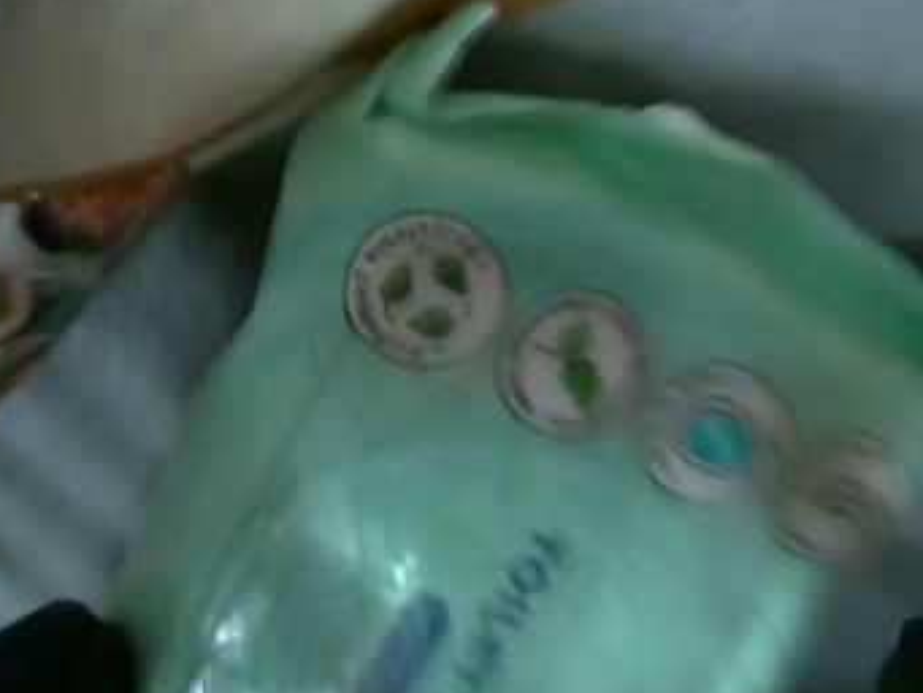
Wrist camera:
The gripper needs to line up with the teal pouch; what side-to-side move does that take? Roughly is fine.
Something like 0.01 m right.
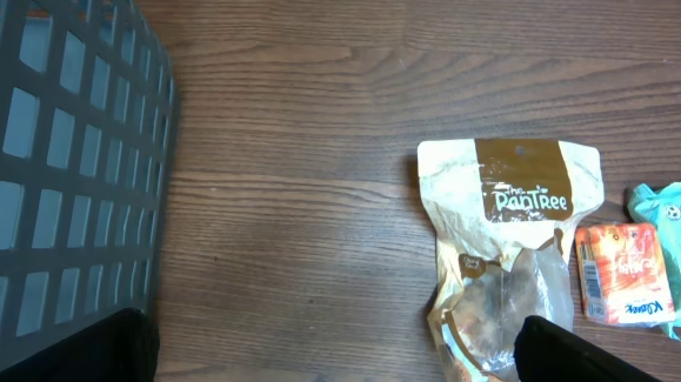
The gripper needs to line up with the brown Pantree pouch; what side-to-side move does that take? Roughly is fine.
Something like 0.13 m right.
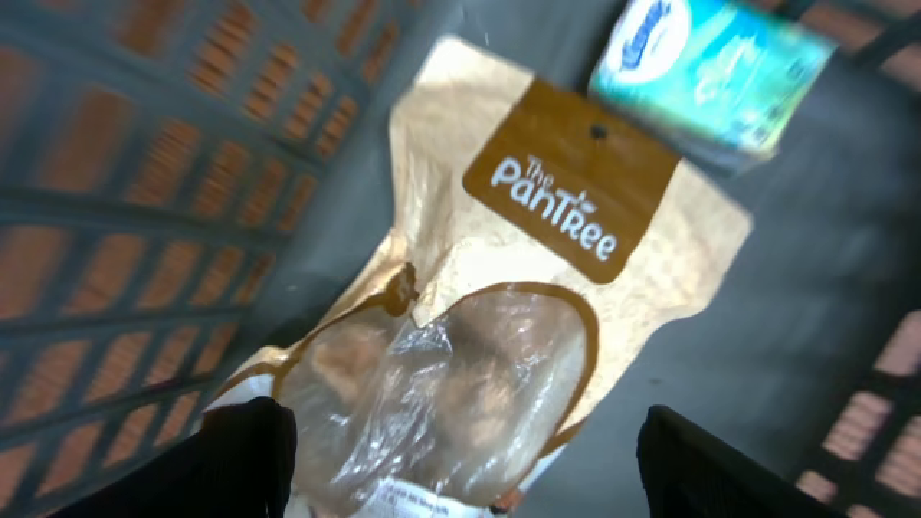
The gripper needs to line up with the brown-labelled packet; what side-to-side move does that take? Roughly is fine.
Something like 0.04 m right.
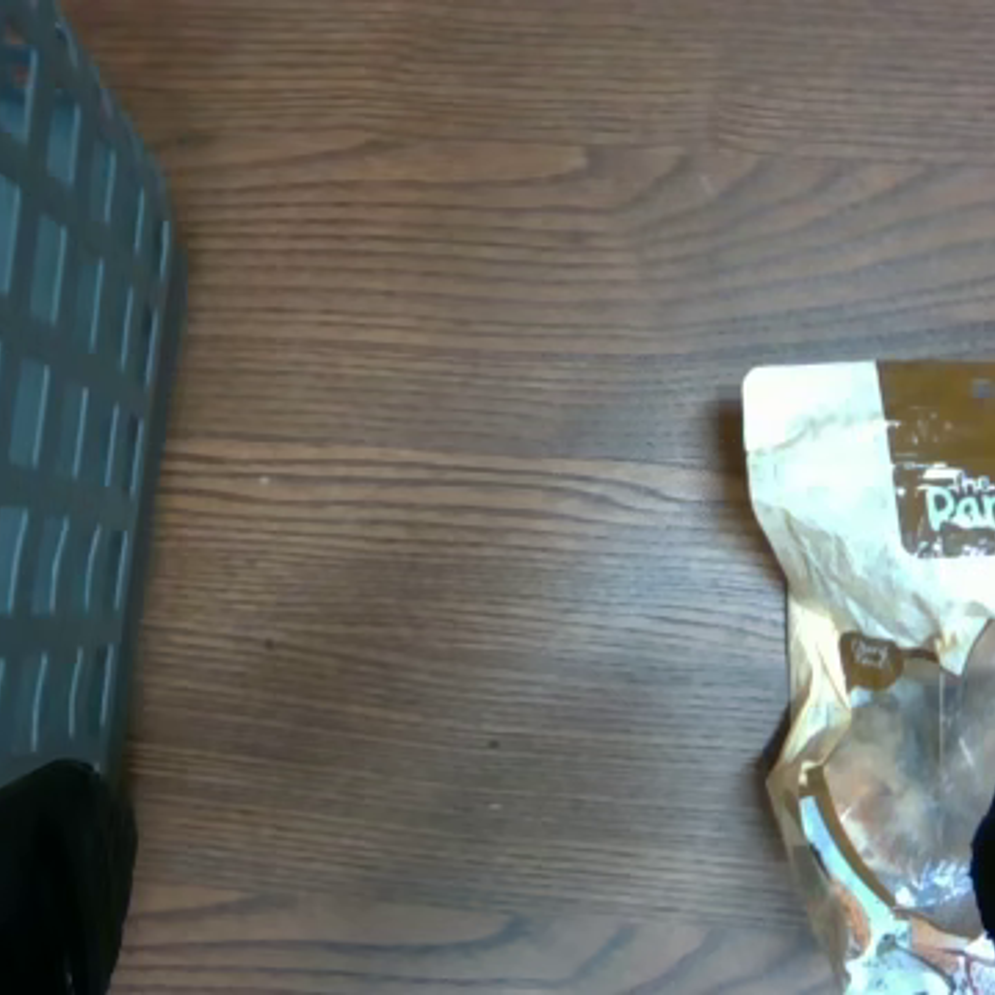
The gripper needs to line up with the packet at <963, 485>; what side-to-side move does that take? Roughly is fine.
Something like 0.13 m right.
